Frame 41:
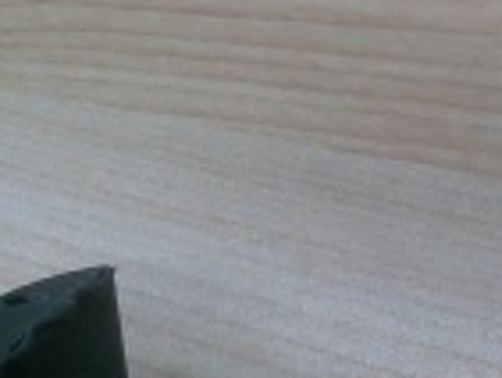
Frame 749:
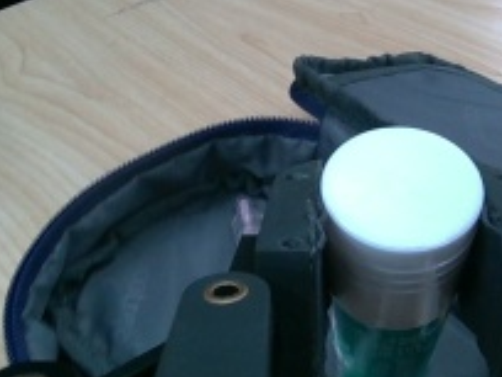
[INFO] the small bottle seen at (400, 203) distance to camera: 0.082 m
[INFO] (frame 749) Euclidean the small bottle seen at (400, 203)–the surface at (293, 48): 0.240 m
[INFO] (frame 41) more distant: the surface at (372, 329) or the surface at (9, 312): the surface at (372, 329)
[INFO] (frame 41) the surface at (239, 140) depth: 0.120 m
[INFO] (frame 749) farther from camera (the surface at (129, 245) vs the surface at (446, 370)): the surface at (129, 245)
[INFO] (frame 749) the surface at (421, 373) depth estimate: 0.108 m
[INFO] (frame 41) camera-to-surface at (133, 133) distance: 0.125 m
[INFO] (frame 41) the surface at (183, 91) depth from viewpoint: 0.127 m
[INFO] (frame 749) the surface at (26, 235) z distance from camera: 0.237 m
